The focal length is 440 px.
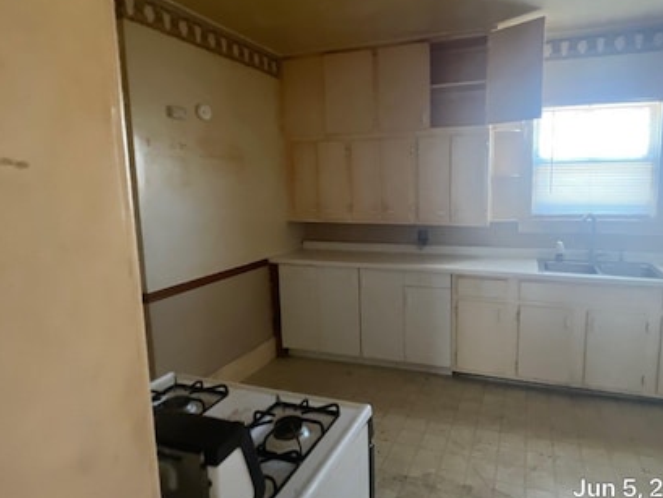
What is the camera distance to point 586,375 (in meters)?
2.72

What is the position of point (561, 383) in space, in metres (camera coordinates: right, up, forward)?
(1.56, -0.91, 2.80)

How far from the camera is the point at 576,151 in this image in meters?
3.03

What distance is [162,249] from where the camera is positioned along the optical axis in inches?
108

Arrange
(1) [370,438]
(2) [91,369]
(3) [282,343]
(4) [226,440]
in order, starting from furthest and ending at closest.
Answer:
(3) [282,343] → (1) [370,438] → (4) [226,440] → (2) [91,369]

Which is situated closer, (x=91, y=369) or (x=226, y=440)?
(x=91, y=369)

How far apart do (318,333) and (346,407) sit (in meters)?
2.25

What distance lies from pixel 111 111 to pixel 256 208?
9.88ft

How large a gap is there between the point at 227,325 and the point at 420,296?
54.9 inches

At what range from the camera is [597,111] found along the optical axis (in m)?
2.93

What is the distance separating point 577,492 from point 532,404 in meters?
0.80

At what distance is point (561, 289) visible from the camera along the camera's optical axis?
2718mm

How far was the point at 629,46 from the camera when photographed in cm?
275

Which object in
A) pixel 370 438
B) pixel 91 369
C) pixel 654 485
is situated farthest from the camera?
pixel 654 485

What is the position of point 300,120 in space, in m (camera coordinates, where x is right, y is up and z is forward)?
(-0.23, 1.05, 3.67)

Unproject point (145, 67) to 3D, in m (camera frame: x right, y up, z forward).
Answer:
(-1.00, 1.00, 2.58)

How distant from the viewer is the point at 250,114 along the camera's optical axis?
339cm

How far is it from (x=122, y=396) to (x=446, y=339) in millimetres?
2849

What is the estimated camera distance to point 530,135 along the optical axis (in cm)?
313

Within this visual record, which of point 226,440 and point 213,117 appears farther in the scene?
point 213,117

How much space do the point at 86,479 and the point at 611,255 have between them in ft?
11.2

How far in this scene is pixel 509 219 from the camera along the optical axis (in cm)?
327

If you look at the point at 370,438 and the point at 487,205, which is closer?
the point at 370,438
